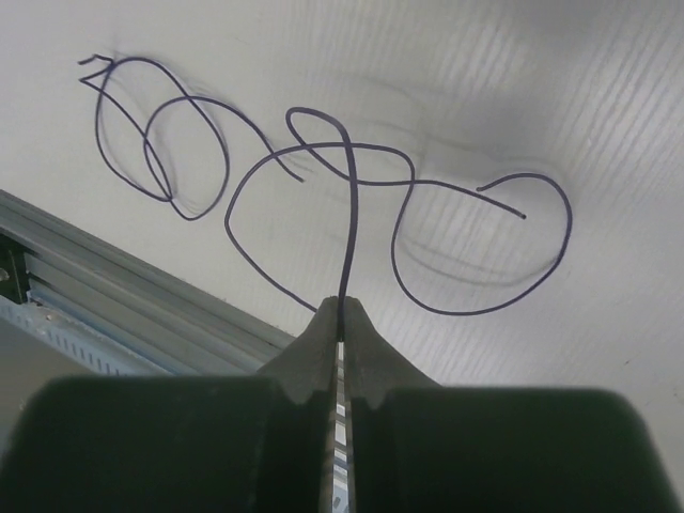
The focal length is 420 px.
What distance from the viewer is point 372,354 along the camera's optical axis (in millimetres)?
93

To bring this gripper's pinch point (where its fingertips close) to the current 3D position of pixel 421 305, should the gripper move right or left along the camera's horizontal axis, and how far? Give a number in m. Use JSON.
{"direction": "right", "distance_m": 0.047}

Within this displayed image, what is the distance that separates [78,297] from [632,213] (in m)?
0.417

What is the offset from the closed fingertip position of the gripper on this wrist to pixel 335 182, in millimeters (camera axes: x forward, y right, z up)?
(80, -3, 62)

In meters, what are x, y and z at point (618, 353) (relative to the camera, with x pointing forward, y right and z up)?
(0.209, 0.139, -0.046)

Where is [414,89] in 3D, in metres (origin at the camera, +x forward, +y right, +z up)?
(0.194, 0.033, 0.081)

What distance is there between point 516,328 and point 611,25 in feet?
0.471

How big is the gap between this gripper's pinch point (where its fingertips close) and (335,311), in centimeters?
2.2

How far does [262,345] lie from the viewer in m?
0.311

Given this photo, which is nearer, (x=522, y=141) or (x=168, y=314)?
(x=522, y=141)

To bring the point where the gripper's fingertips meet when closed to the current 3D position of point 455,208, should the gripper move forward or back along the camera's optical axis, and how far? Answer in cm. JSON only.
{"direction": "forward", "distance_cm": 6.1}

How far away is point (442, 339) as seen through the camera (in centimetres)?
24.6

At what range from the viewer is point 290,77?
0.703ft

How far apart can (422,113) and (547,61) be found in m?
0.055

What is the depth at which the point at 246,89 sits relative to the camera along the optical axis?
0.742 feet

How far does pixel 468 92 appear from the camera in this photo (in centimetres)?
18.6

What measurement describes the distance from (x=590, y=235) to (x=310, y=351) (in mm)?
159

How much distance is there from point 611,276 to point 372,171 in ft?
0.414

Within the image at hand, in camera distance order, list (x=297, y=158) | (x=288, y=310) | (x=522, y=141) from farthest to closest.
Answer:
(x=288, y=310)
(x=297, y=158)
(x=522, y=141)

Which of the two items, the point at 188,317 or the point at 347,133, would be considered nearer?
the point at 347,133

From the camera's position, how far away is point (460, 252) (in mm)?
219

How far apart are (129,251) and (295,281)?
0.145 meters

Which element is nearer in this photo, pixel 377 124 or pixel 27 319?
pixel 377 124

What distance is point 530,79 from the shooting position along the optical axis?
17.5 centimetres

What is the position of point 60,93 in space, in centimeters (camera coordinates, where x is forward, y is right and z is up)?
(28.0, -19.2, 11.4)

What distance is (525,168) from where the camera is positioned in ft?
0.623

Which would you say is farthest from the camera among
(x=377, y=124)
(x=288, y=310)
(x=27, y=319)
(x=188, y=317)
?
(x=27, y=319)
